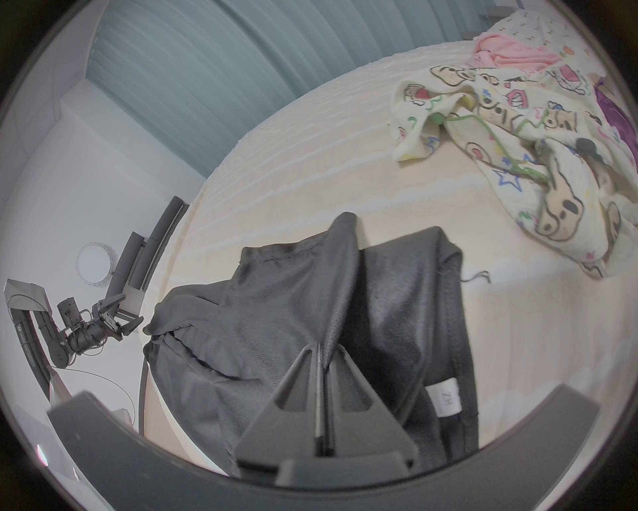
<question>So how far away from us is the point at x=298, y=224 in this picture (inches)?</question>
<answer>~7.7 in</answer>
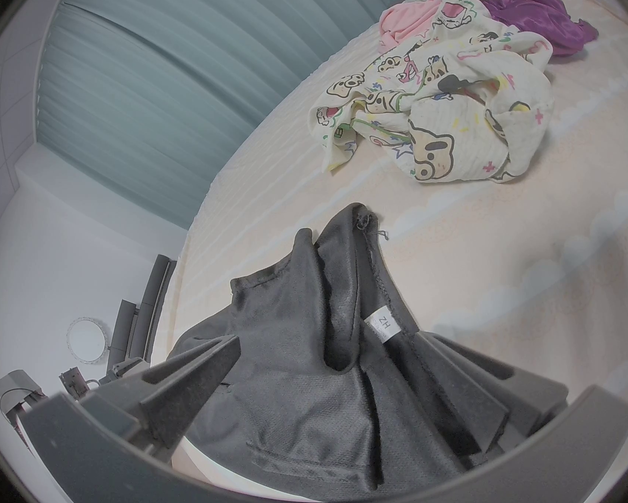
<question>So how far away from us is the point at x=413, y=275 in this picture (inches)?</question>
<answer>~4.7 in</answer>
